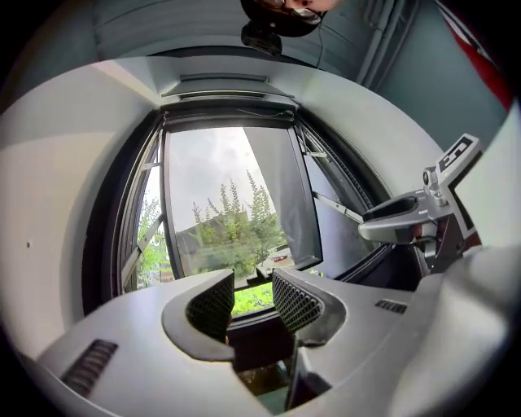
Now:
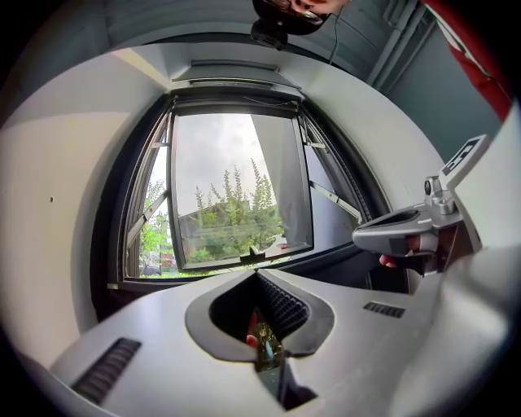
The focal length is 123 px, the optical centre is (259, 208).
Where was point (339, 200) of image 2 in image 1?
[347, 211]
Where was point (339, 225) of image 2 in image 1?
[348, 235]
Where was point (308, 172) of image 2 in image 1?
[311, 182]
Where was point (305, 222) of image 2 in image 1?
[310, 235]
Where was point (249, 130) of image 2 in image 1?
[243, 143]
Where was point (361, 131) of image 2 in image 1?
[362, 136]
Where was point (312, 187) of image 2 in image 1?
[316, 198]
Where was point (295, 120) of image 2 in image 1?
[291, 130]
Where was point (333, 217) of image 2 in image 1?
[341, 227]
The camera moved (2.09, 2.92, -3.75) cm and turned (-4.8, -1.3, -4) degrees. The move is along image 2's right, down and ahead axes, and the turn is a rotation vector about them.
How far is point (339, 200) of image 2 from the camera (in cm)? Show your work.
Match in image 1: (347, 211)
Lens distortion: too large to triangulate
Depth: about 45.2 cm
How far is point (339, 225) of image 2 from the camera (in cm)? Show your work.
Match in image 1: (348, 235)
Lens distortion: too large to triangulate
Depth: about 51.1 cm
